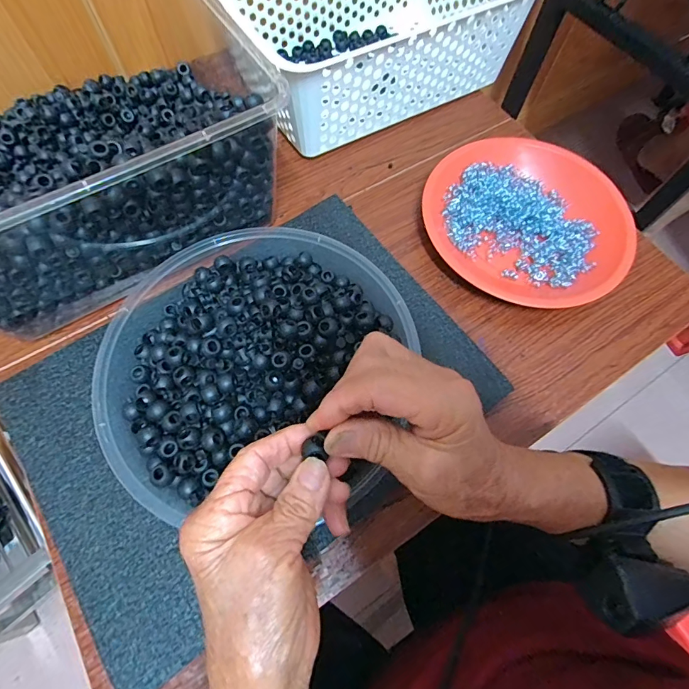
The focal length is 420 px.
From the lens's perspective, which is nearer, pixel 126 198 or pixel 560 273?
pixel 126 198

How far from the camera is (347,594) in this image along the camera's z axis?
44.9 cm

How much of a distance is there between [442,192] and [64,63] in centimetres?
42.9

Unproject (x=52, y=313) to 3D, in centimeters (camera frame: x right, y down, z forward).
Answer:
(-24.1, -2.7, 34.5)

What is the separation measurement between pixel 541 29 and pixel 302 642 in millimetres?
894

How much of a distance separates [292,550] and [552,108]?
4.406 feet

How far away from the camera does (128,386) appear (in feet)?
1.08

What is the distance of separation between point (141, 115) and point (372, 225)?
0.26 metres

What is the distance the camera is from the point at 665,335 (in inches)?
14.64

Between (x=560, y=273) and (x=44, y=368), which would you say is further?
(x=560, y=273)

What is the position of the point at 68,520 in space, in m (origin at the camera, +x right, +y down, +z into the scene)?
(-0.194, 0.122, 0.302)

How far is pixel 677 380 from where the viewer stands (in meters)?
0.90

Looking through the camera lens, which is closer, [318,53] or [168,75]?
[168,75]

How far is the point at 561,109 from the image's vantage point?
1118 mm

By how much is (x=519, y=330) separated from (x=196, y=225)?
29.5cm

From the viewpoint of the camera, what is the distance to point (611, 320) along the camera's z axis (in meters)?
0.38

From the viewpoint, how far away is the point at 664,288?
1.267 ft

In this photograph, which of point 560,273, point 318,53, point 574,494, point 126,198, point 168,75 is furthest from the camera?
point 318,53

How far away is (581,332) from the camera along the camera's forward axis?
37.2 cm

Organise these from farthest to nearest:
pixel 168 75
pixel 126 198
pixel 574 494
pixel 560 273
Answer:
pixel 168 75, pixel 560 273, pixel 126 198, pixel 574 494

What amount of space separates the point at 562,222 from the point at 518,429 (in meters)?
0.20

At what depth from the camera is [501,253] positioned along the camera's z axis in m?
0.40

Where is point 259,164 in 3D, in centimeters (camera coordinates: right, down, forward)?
(-6.7, -14.5, 32.5)
